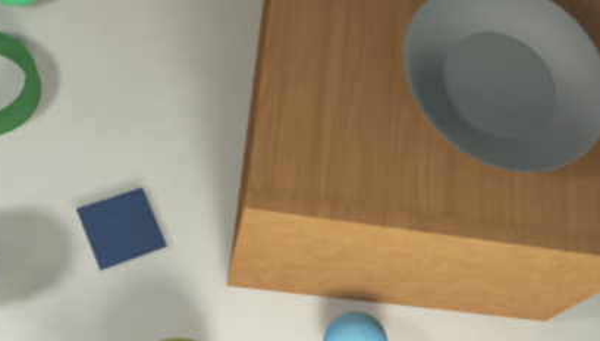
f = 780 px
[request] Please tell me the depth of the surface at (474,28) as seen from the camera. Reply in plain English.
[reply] It's about 24.4 inches away.
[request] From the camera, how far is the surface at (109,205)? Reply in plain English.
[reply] 28.0 inches, roughly.
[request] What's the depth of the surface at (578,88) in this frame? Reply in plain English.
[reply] Roughly 23.8 inches from the viewpoint.
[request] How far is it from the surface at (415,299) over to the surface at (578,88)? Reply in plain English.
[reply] Somewhere around 9.3 inches.
